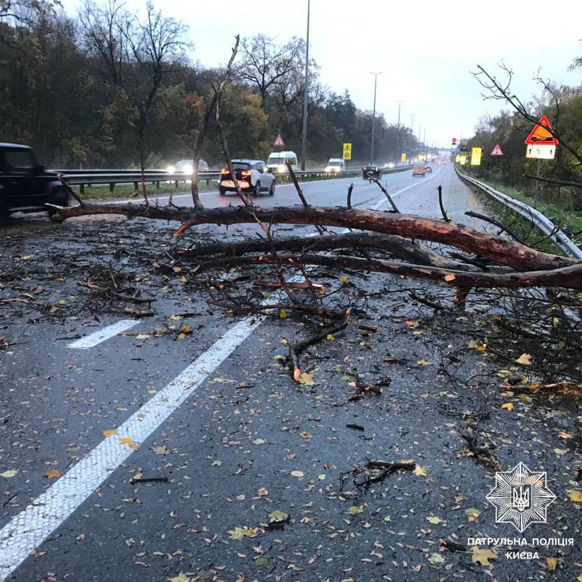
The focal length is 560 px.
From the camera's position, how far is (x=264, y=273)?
761cm

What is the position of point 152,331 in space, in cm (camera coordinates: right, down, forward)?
(-132, 38, 536)

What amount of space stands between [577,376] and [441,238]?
7.18 feet

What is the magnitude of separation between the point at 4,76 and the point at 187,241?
123ft

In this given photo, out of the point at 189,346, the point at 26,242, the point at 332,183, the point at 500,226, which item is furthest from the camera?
the point at 332,183

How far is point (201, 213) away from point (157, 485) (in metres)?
5.47

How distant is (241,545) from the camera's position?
94.8 inches

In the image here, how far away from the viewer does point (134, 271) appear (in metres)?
7.76

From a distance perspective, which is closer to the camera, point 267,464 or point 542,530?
point 542,530

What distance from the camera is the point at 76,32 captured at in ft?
178

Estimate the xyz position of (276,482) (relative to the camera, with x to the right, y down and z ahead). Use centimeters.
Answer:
(-7, 98, 288)

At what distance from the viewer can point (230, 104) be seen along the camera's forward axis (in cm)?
6184

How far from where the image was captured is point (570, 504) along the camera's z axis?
2.75 metres

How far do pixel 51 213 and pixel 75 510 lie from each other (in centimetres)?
1138

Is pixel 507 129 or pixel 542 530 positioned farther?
pixel 507 129

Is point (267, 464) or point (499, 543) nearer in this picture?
point (499, 543)

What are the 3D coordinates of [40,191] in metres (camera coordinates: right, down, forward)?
(-5.51, -2.20, 12.36)

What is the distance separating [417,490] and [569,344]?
234 centimetres

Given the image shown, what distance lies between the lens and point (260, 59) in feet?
230

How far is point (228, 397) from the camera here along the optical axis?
12.8 ft

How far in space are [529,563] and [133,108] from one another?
168 feet

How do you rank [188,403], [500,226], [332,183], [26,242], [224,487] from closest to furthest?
[224,487] → [188,403] → [500,226] → [26,242] → [332,183]

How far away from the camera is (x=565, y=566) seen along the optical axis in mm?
2330
